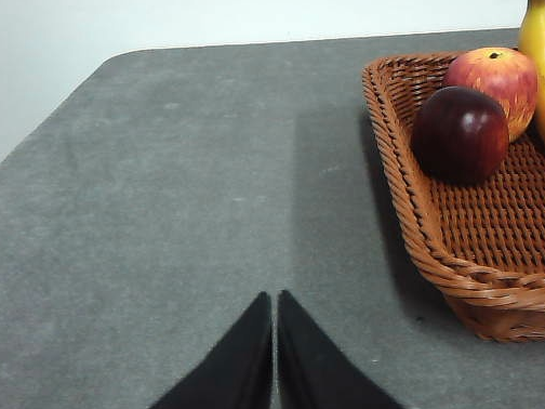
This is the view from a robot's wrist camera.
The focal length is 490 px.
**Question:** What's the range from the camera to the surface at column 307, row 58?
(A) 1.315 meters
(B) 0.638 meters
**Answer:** B

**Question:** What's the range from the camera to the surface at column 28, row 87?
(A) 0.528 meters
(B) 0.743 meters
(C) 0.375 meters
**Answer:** B

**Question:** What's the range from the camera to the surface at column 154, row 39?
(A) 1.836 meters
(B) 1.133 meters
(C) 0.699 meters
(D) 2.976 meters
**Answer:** C

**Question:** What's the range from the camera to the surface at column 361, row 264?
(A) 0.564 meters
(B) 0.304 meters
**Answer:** B

